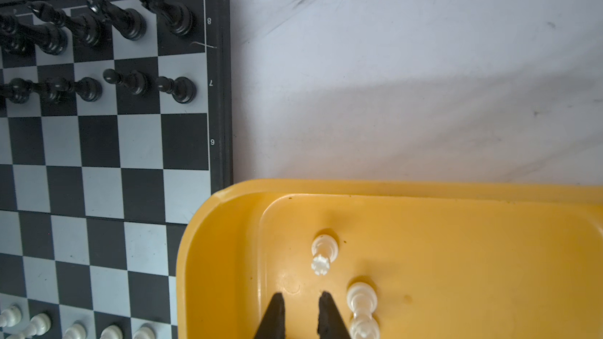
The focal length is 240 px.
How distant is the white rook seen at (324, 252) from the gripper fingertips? 5.7 centimeters
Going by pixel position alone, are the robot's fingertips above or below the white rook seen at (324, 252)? below
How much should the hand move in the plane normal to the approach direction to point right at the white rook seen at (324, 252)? 1.7 centimeters to the right; 2.3 centimeters down
